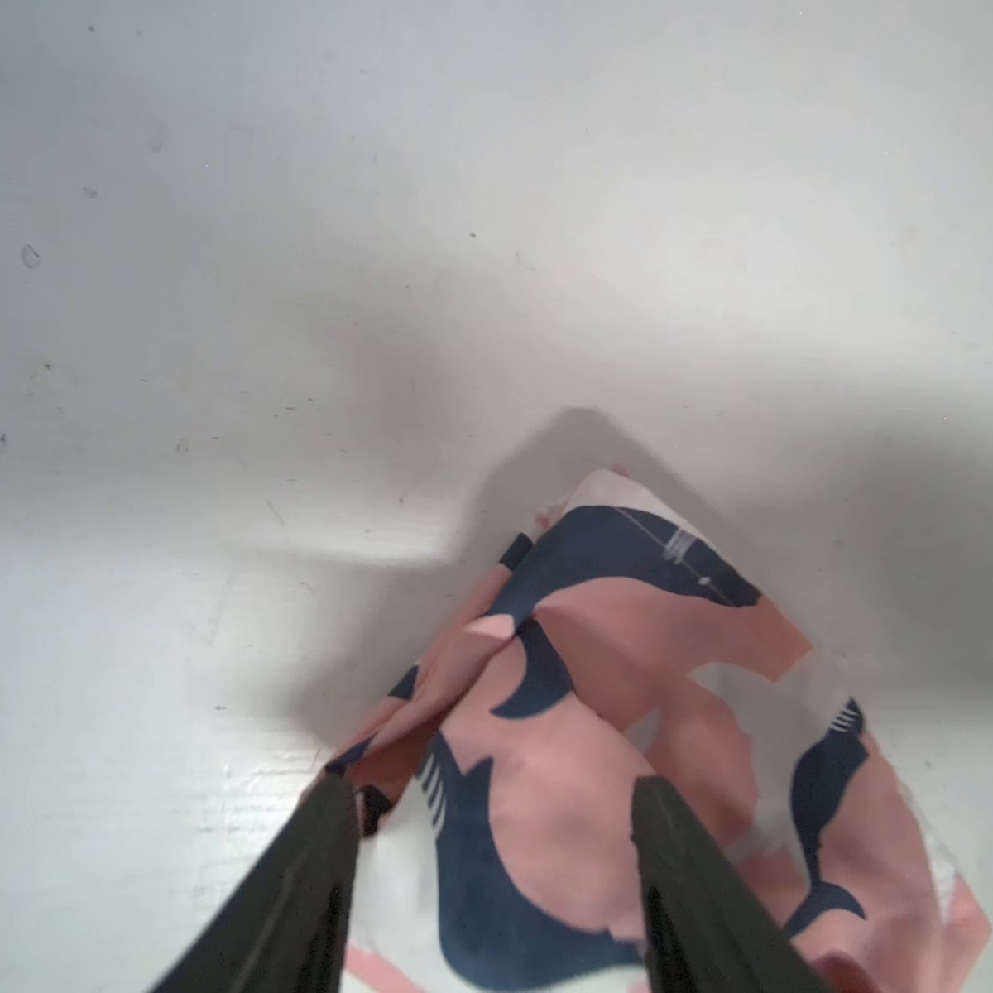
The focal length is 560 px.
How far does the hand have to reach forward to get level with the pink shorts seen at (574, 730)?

4.2 centimeters

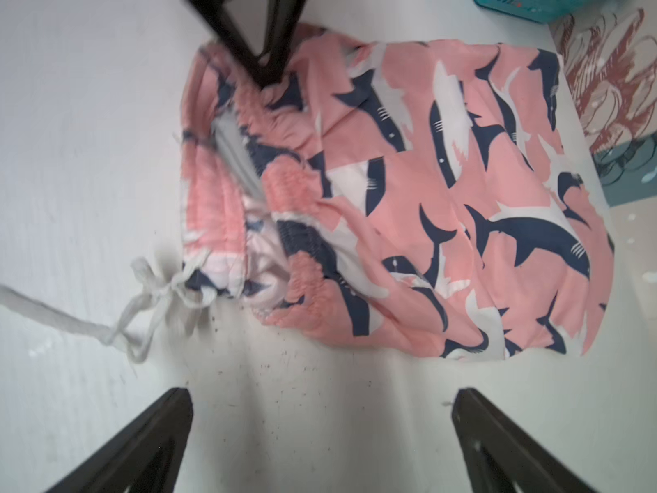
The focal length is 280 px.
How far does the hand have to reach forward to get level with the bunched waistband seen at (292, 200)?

8.7 centimeters

